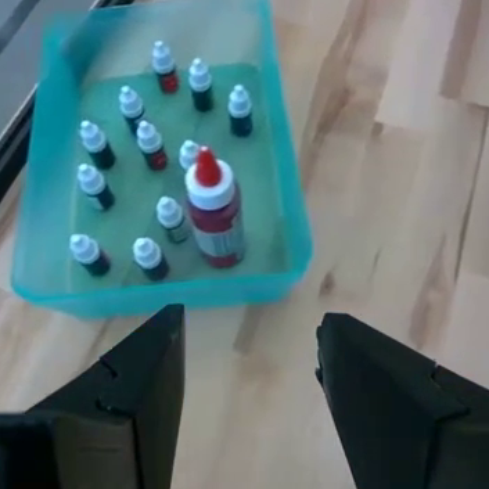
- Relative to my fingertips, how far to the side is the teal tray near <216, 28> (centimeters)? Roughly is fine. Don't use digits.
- Left: one centimetre
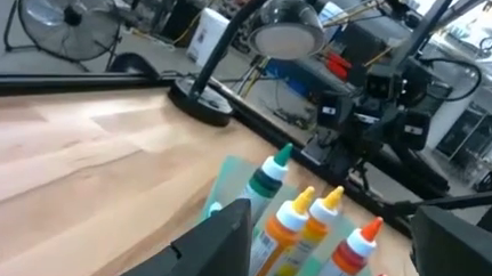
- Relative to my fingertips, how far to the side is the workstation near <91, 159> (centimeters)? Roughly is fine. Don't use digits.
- Left: twenty centimetres
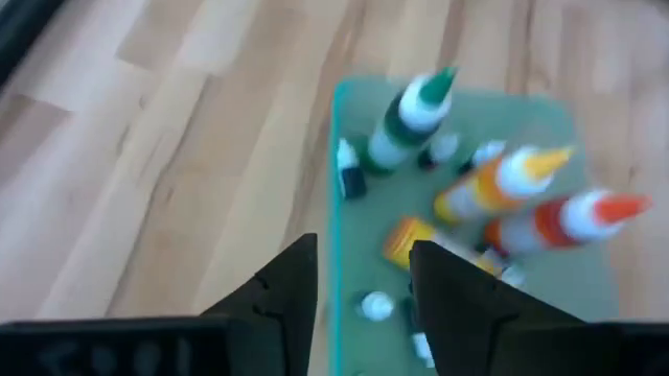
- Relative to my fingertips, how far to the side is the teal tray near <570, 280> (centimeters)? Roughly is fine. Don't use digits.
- Right: nineteen centimetres
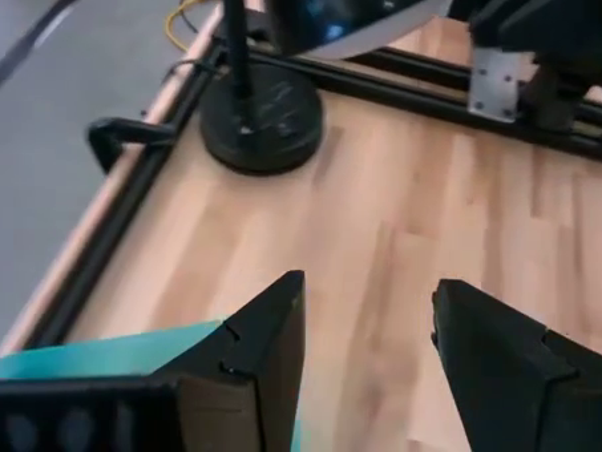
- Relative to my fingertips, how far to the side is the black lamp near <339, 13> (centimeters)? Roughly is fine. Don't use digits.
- Left: one centimetre
